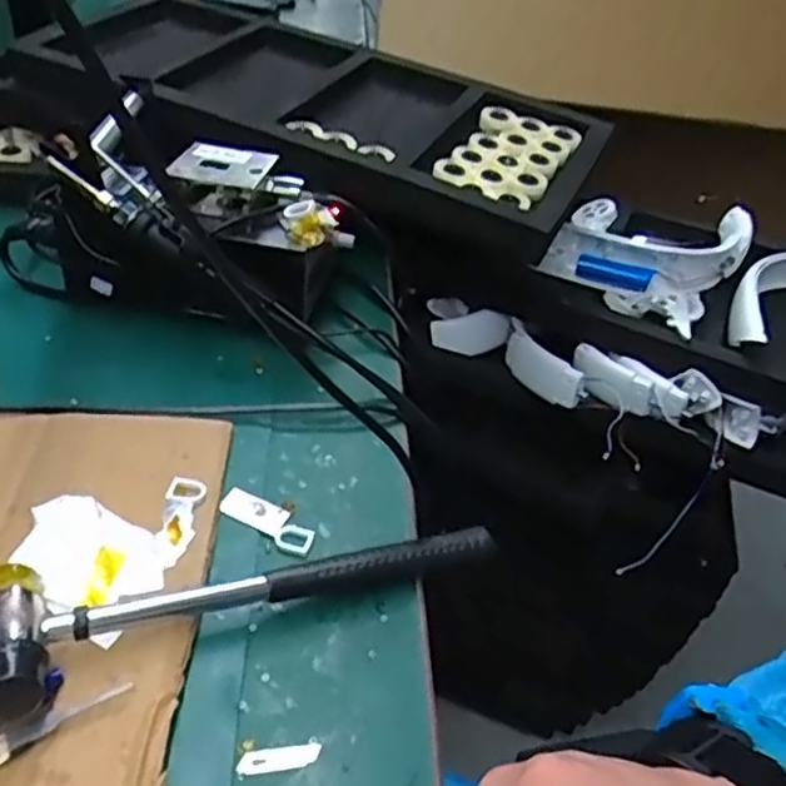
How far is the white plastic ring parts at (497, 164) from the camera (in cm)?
66.1
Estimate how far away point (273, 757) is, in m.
0.36
